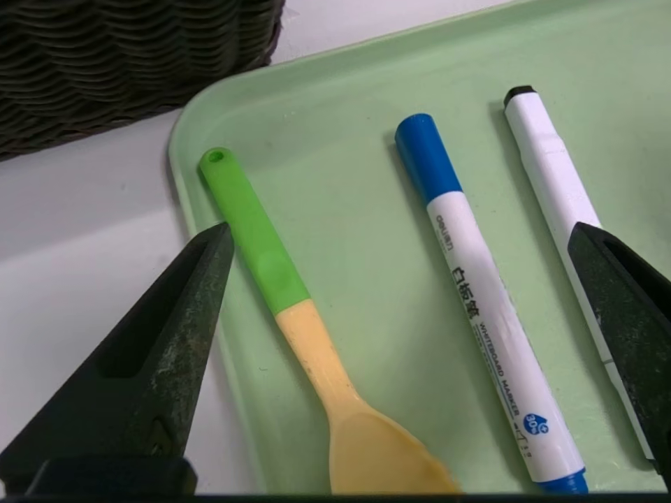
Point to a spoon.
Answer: (267, 259)
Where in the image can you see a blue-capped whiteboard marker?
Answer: (484, 315)
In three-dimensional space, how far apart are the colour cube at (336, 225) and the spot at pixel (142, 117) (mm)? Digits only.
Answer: not in this picture
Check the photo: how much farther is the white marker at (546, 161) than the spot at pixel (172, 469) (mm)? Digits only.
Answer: 113
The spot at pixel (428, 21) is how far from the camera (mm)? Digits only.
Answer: 232
